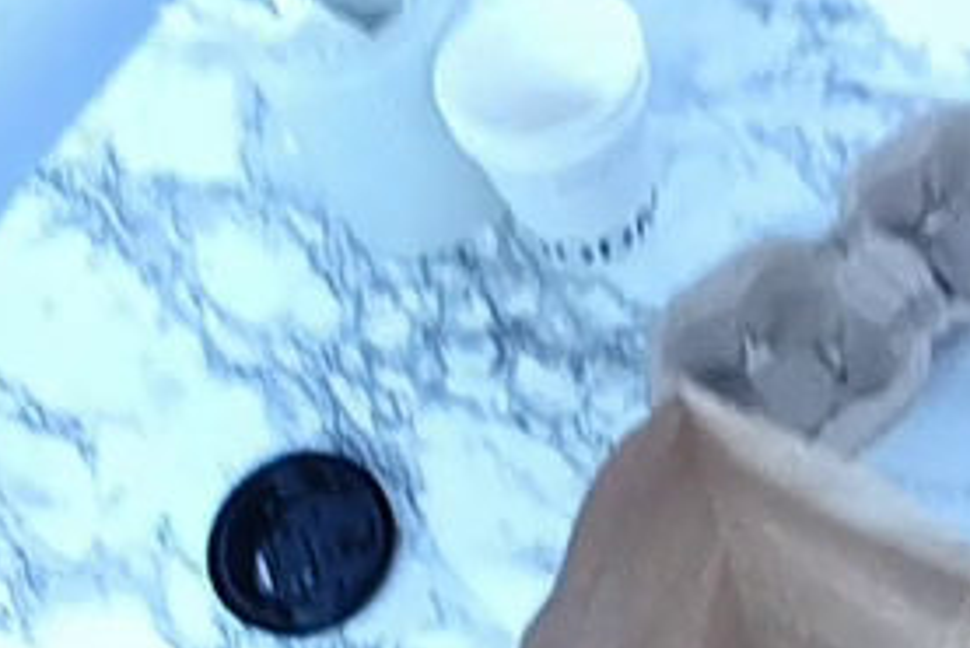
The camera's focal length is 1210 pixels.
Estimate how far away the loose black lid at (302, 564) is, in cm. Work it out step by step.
Actual span ≈ 8.5 cm
Edges: (302, 450), (302, 635)
Span in pixels = 635 - 450 = 185 px
Distance from the camera = focal length * actual span / span in pixels = 1210 * 8.5 / 185 = 55.6 cm
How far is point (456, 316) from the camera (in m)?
0.591
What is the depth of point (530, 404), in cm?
55.9
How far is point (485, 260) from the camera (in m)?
0.602
